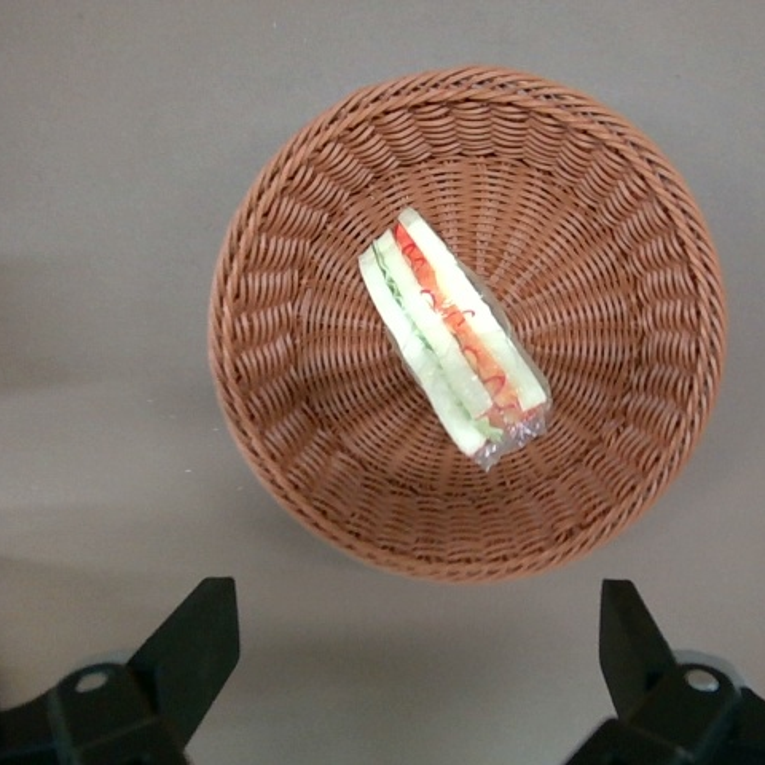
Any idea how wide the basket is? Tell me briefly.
Probably around 0.287 m.
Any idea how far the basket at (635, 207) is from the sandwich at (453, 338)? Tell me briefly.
Roughly 0.140 m in a straight line.
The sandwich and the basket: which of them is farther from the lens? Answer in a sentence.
The basket lies farther out.
